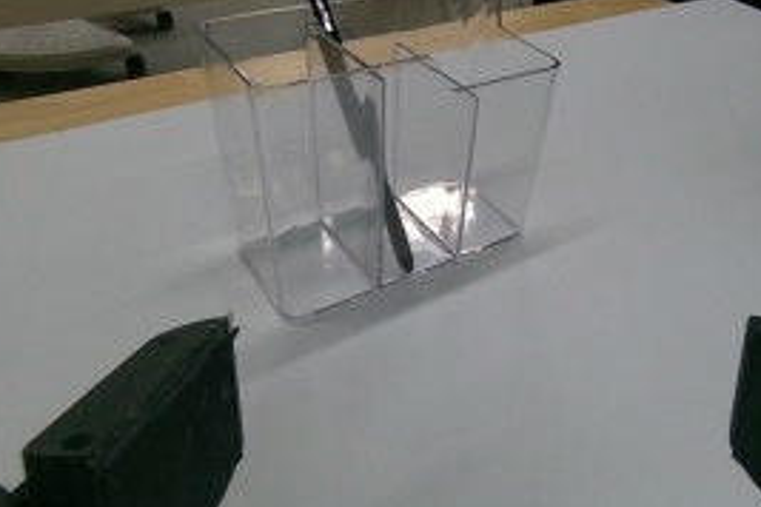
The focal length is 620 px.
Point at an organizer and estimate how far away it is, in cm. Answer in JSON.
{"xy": [386, 121], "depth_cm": 21.6}
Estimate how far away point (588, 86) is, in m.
0.434
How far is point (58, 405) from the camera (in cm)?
22.1
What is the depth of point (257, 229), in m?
0.239
